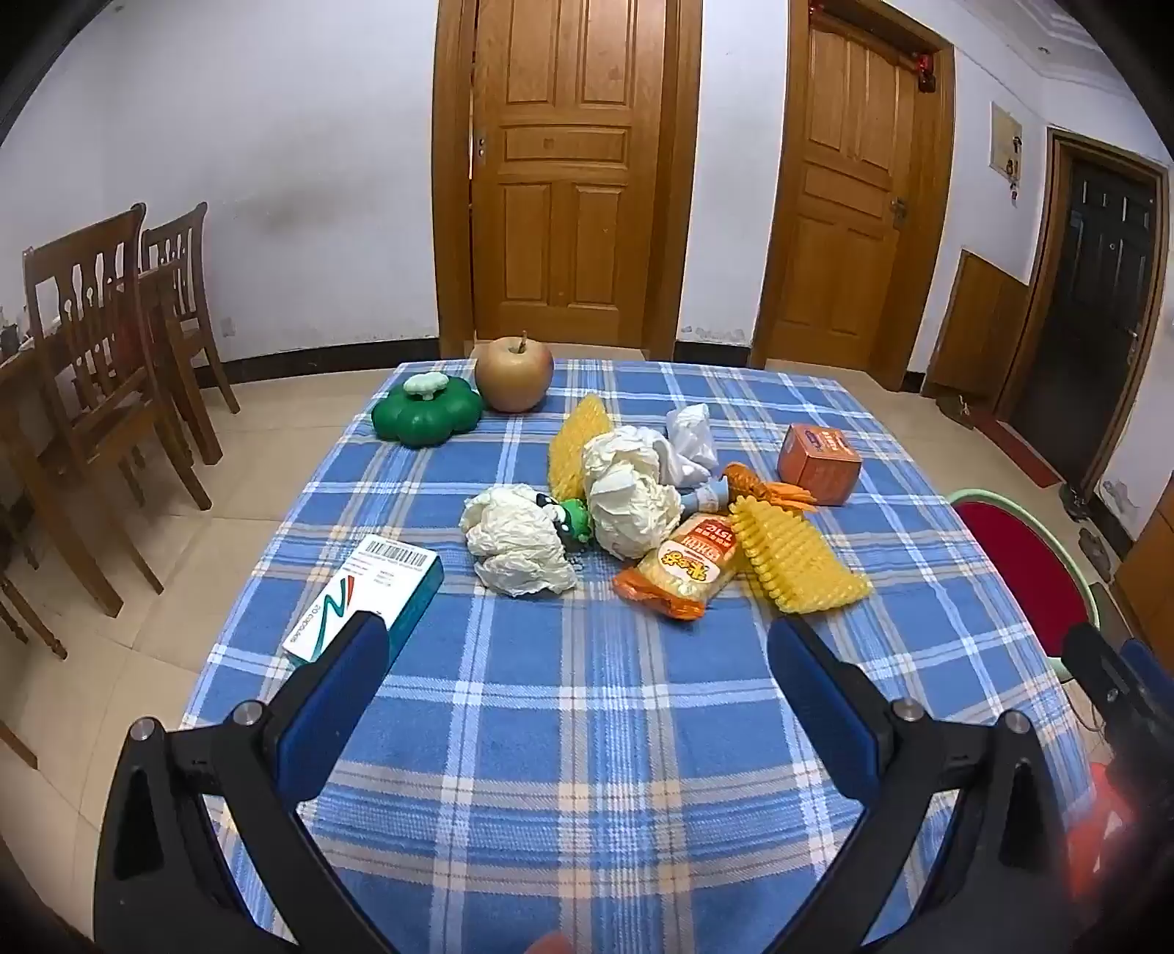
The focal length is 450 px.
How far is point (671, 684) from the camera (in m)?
0.196
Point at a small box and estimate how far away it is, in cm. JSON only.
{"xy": [817, 459], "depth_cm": 28.6}
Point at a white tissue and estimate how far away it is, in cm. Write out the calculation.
Pixel: (515, 541)
Edge pixels: (489, 488), (533, 592)
Apparent span = √((533 - 489)² + (592 - 488)²) = 113 px
Real span ≈ 5.9 cm
Distance from the camera = focal length · real span / apparent span = 450 · 5.9 / 113 = 23.5 cm
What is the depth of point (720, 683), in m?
0.196
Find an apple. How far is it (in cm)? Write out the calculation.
Pixel: (515, 369)
Edge pixels: (475, 383), (552, 364)
Apparent span = √((552 - 475)² + (383 - 364)²) = 79 px
Real span ≈ 6.8 cm
Distance from the camera = focal length · real span / apparent span = 450 · 6.8 / 79 = 38.7 cm
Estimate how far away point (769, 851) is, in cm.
12.6
